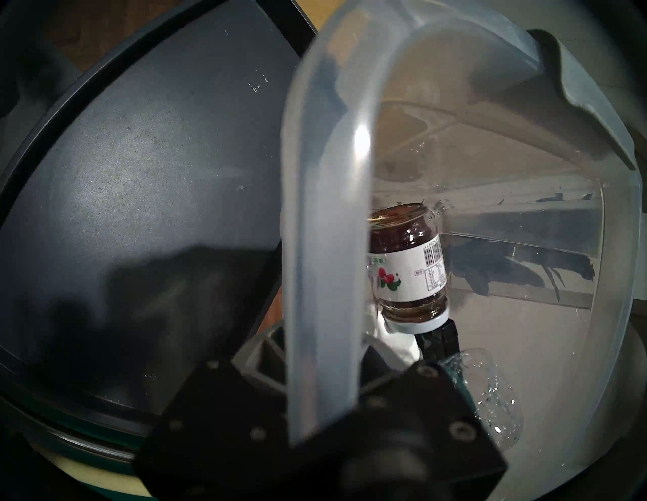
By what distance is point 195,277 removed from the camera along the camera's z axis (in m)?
0.343

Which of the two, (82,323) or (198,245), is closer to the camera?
(82,323)

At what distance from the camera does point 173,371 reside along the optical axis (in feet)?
1.059

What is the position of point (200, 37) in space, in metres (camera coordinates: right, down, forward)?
(-0.177, -0.313, 0.302)

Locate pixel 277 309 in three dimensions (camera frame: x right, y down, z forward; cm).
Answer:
(-6.8, 9.6, 38.5)

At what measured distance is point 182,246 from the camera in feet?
1.077

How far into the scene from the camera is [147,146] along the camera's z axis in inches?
11.12

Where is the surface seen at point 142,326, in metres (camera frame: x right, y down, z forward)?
(-0.233, 0.102, 0.294)

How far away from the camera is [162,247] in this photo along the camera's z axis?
30.9 centimetres

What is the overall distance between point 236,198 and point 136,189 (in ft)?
0.463

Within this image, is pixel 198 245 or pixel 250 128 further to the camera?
pixel 250 128

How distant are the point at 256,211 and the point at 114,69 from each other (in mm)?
275

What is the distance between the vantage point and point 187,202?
1.076 feet

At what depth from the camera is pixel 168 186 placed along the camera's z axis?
0.308 m

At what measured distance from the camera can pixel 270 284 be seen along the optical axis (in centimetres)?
39.3

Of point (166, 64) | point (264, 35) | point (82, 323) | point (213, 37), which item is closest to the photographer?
point (82, 323)

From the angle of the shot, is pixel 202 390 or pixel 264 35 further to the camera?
pixel 264 35

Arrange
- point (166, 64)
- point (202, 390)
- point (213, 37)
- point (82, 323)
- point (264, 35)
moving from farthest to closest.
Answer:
point (264, 35), point (213, 37), point (166, 64), point (82, 323), point (202, 390)

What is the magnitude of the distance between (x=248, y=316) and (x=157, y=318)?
0.129m

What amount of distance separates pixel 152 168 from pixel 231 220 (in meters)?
0.130

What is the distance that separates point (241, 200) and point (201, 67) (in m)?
0.206

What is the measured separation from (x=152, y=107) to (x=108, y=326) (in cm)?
28.2

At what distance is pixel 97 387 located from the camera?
0.249 metres
